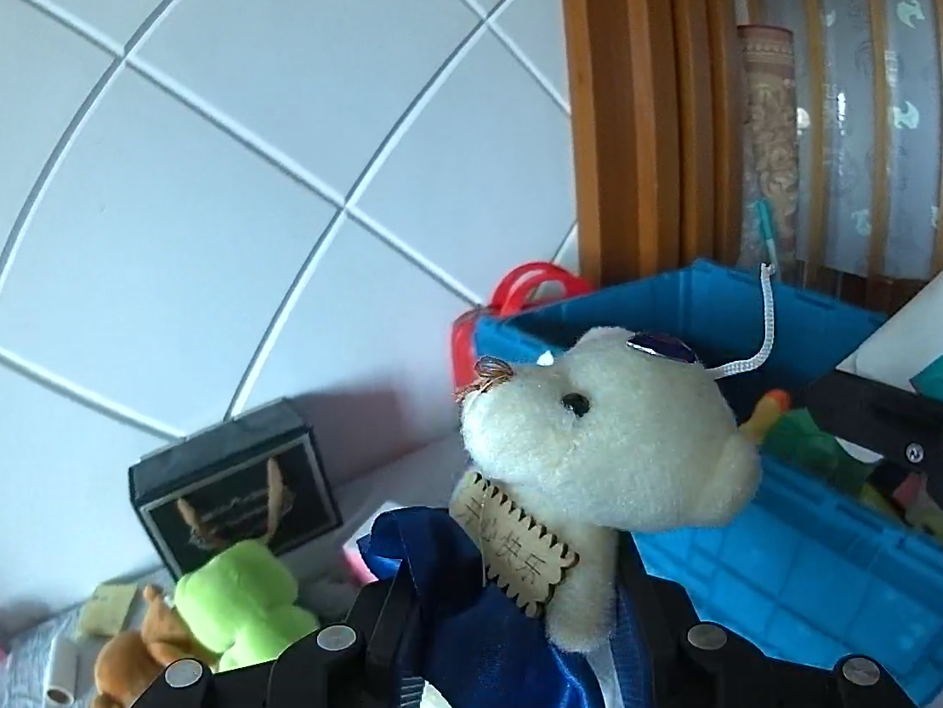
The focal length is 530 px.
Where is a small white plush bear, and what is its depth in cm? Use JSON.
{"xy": [606, 438], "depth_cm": 9.5}
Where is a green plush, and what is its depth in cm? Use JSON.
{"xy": [237, 604], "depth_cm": 45.0}
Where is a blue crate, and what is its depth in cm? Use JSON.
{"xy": [814, 577], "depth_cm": 29.0}
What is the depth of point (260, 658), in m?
0.428
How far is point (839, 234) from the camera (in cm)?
141.0
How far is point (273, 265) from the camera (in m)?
0.685
